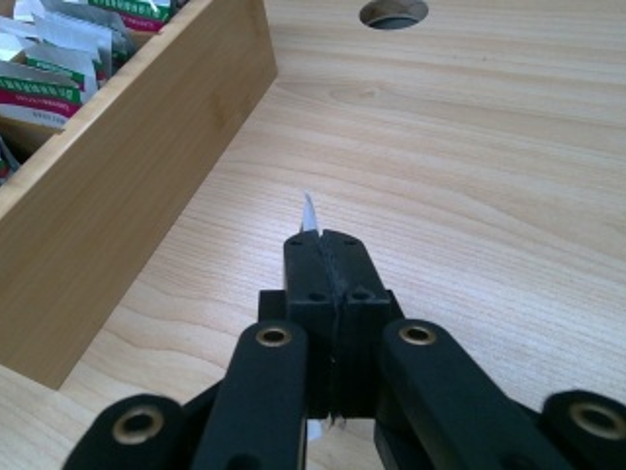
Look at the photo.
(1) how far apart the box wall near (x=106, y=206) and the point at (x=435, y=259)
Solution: 14.5 centimetres
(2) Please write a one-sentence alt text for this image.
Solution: A black robotic gripper hovers over a light wood-grain surface beside a wooden box filled with small packets.
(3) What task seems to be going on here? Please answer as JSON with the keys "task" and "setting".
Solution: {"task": "handling a thin whitish item, possibly a packet being moved to or from the wooden box", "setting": "wood-grain tabletop"}
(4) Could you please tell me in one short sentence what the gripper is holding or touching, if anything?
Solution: The gripper seems to be pinching something thin and whitish between its closed jaws.
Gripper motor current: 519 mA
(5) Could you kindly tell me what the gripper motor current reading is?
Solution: 519 mA
